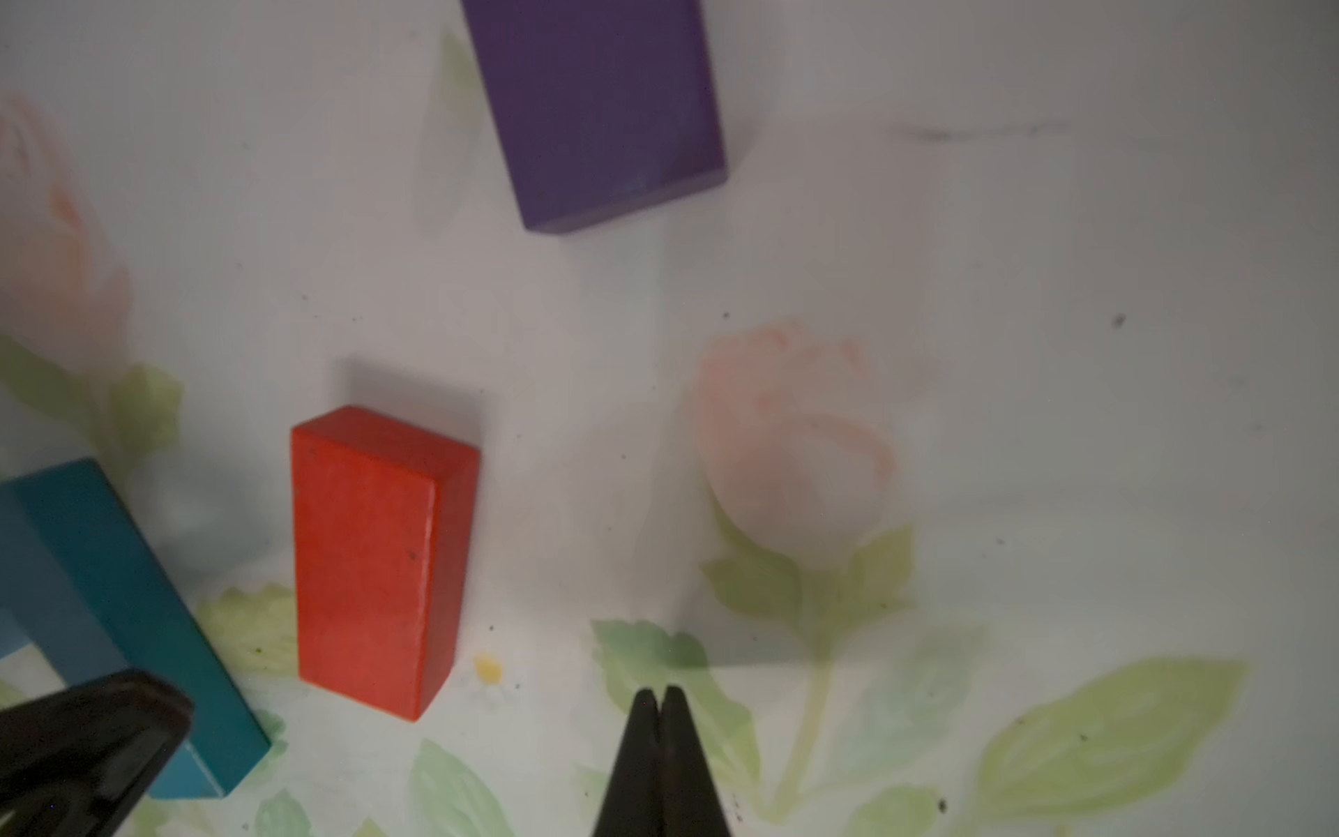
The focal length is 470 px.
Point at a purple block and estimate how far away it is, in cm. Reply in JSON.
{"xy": [601, 107], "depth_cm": 5.9}
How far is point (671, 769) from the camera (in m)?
0.071
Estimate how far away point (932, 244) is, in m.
0.069
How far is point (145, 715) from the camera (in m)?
0.088
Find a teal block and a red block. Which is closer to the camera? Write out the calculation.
Teal block: pixel (107, 616), depth: about 10.9 cm
Red block: pixel (377, 558), depth: about 8.9 cm
Depths: 8.9 < 10.9
Answer: red block
